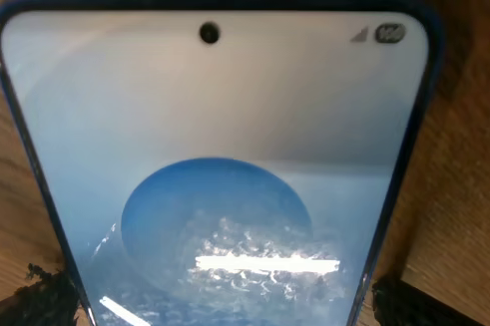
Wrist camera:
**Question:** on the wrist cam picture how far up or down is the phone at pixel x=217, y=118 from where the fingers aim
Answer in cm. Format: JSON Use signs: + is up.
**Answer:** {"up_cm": 6}

